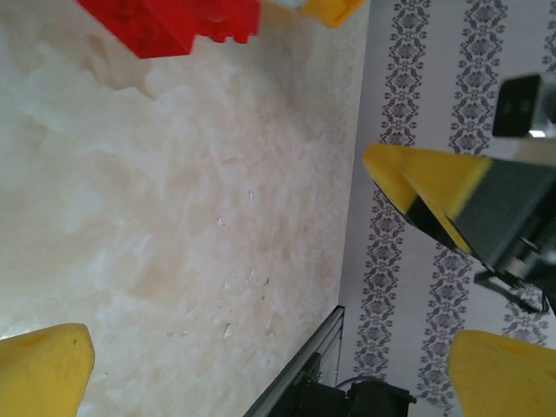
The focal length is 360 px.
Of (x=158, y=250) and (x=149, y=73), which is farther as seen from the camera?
(x=158, y=250)

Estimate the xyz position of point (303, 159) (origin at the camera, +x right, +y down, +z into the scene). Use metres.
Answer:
(0.029, -0.058, 0.427)

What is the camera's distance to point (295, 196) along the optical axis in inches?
16.40

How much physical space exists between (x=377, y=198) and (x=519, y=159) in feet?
1.675

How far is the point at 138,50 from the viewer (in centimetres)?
17.0

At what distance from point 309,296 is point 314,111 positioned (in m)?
0.258

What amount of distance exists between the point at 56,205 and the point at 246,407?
29.2cm

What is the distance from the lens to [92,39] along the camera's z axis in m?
0.151

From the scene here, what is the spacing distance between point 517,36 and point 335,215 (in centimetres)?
47.2

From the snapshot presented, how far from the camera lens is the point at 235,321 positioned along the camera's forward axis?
30.7cm

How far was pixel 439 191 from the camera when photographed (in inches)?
7.44

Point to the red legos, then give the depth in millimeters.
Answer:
[165, 21], 147 millimeters

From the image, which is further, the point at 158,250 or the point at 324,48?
the point at 324,48

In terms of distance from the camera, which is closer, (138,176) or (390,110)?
(138,176)

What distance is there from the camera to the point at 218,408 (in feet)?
0.968

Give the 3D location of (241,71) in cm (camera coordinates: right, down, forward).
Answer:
(-2.8, -10.3, 27.0)

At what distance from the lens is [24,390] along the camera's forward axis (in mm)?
68

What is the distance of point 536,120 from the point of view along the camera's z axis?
0.231 meters
